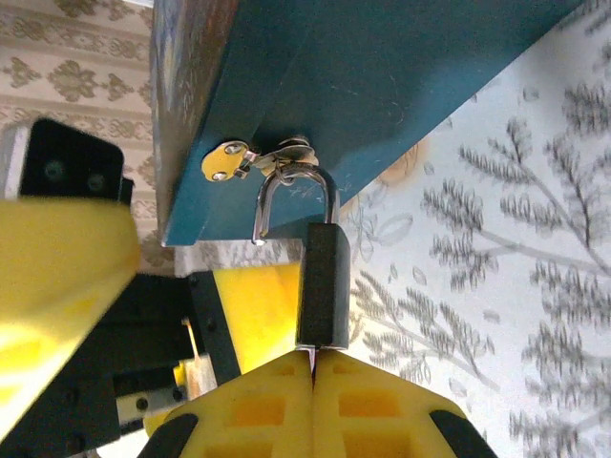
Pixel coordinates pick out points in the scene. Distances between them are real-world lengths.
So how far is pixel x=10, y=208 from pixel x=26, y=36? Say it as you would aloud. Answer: Seventy-two centimetres
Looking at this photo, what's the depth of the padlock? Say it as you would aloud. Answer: Nine centimetres
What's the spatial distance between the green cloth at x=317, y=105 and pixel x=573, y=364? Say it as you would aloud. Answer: No green cloth visible
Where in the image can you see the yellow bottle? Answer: Not in view
